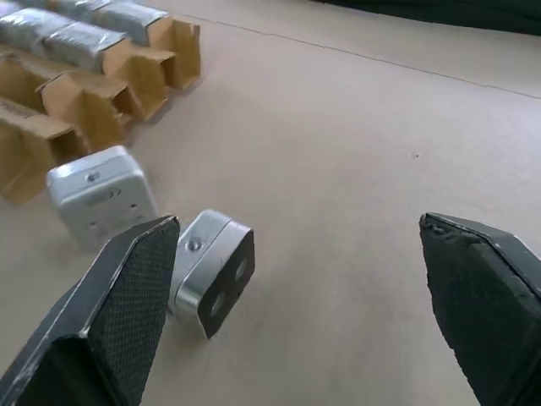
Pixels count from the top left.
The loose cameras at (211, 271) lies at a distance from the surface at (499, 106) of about 256 mm.
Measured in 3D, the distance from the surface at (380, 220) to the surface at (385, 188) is 26 mm.
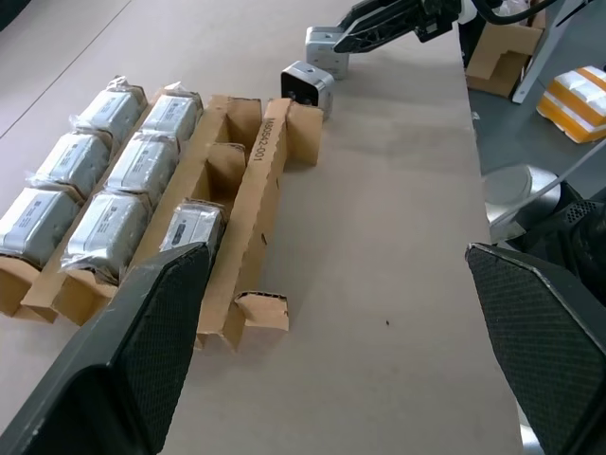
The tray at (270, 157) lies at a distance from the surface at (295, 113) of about 44 mm.
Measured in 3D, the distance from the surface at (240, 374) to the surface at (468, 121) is 272 mm.
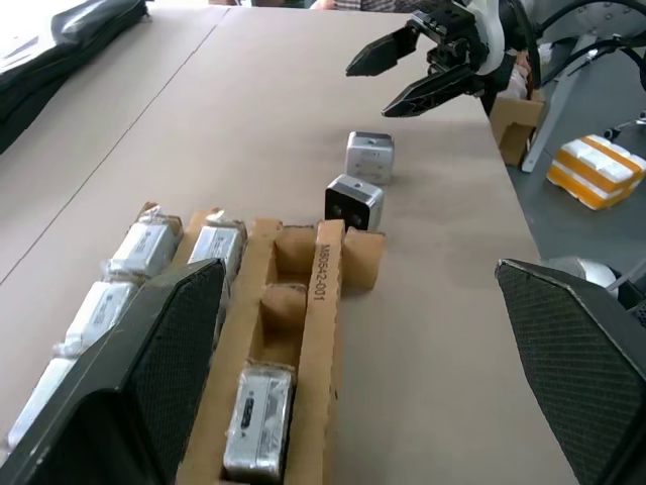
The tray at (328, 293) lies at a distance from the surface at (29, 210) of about 267 mm.
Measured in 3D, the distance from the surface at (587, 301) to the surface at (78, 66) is 613 mm.
